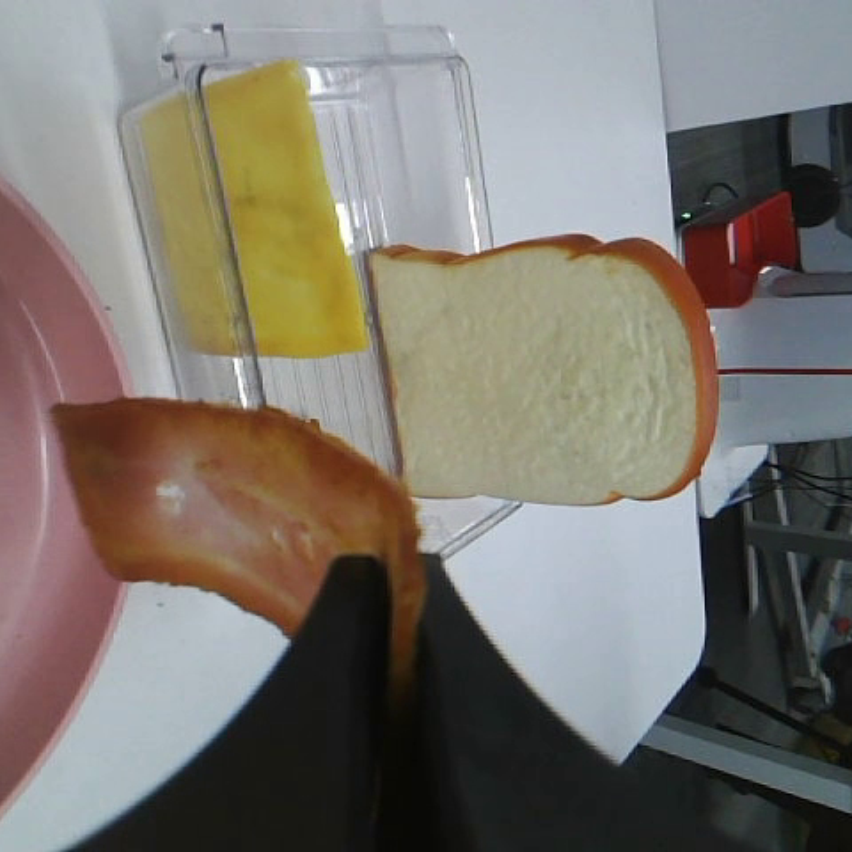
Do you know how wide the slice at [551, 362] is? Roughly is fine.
Close to 13 centimeters.

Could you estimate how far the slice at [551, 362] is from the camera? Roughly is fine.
Roughly 33 centimeters from the viewpoint.

